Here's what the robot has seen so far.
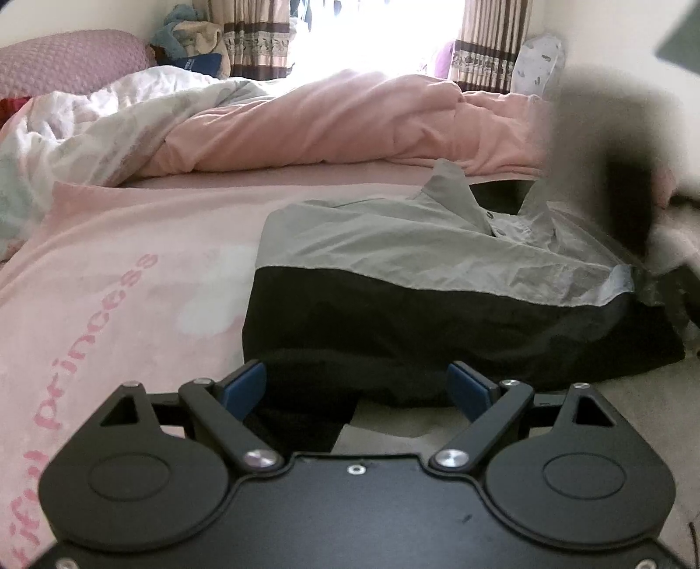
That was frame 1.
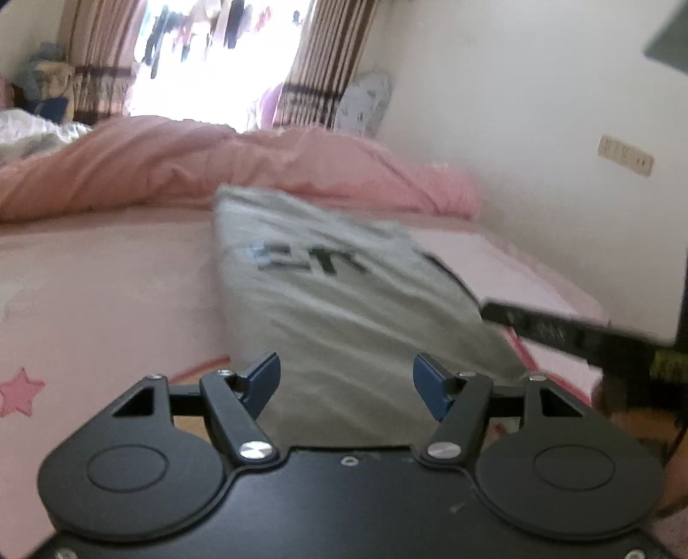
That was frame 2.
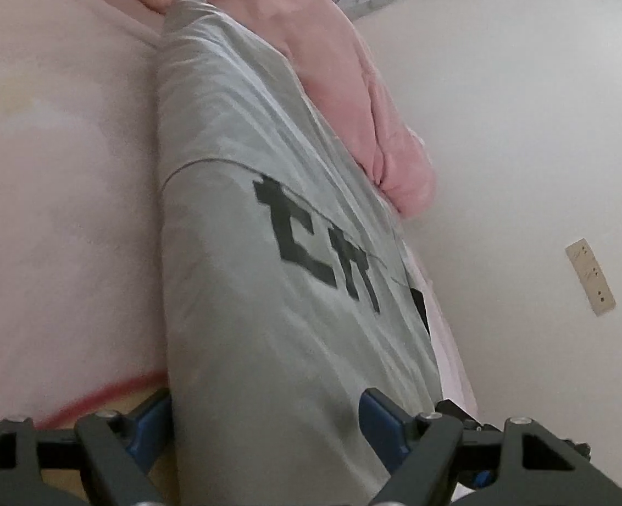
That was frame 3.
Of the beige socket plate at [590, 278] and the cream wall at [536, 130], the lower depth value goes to the beige socket plate.
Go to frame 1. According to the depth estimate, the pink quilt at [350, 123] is twenty inches from the camera.
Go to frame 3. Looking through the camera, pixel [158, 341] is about six inches away.
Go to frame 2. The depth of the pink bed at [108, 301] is ten inches.
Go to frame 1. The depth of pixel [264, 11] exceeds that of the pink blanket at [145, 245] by forty-five inches.
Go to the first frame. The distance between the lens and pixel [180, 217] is fifteen inches.
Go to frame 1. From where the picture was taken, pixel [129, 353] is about eight inches away.
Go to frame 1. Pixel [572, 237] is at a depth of fourteen inches.
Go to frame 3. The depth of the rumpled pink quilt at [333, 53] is twenty-three inches.
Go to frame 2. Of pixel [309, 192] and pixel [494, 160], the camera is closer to pixel [309, 192].
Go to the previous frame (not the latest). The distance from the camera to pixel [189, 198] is twenty-one inches.
